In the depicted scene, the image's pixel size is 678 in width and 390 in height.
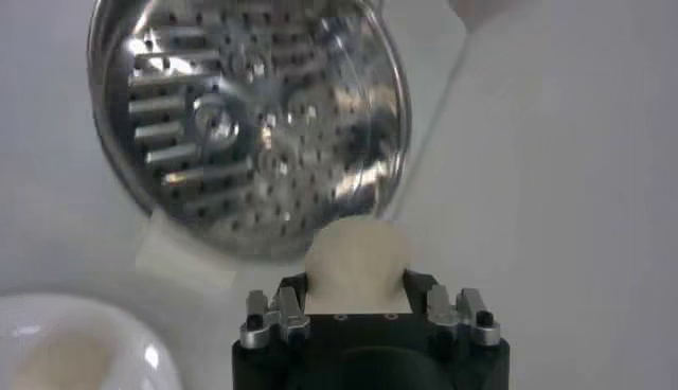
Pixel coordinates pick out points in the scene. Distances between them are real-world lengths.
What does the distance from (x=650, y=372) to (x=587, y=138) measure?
0.279 meters

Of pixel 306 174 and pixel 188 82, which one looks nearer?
pixel 188 82

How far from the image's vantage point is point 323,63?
0.409m

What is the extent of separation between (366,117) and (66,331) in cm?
40.9

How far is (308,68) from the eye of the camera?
40.3 centimetres

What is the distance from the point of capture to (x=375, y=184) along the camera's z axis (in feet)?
1.228

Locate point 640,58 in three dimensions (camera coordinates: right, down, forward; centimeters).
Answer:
(38.8, -18.5, 44.9)

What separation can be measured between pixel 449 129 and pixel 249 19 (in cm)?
43.3

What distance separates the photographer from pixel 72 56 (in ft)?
1.335

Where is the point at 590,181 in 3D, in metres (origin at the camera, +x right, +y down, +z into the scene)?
(0.297, -0.024, 0.412)

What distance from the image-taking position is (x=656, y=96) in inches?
16.03

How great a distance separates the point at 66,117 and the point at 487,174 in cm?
56.5

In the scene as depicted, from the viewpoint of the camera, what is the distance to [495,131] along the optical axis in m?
0.575

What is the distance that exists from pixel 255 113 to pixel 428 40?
498 mm

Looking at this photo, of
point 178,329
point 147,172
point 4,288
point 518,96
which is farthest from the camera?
point 518,96

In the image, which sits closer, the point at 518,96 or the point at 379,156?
the point at 379,156

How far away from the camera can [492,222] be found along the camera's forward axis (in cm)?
48.7

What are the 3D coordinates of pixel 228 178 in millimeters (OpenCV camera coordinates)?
(-115, -23, 353)

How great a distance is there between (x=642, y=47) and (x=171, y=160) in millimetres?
595

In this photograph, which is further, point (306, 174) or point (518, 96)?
point (518, 96)

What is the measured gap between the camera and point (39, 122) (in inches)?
15.25

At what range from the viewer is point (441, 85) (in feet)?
2.382

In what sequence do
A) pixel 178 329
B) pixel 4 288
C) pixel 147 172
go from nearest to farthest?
pixel 147 172 → pixel 4 288 → pixel 178 329
